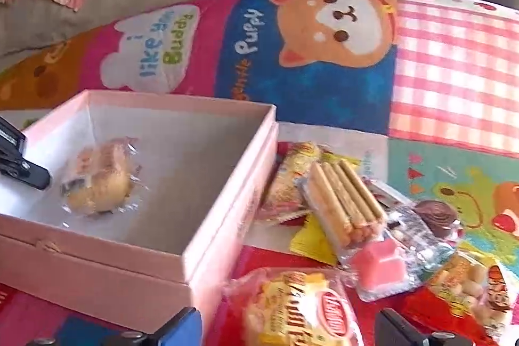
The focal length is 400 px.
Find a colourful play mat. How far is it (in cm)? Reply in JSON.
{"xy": [467, 74], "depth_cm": 39.7}
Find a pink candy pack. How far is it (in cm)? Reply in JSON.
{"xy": [379, 266], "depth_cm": 24.4}
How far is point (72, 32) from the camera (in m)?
1.05
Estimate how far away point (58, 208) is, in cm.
29.2
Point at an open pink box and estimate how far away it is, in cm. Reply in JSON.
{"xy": [69, 249], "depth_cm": 18.6}
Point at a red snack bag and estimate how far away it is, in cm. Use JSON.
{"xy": [467, 287], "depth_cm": 24.1}
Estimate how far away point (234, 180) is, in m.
0.23
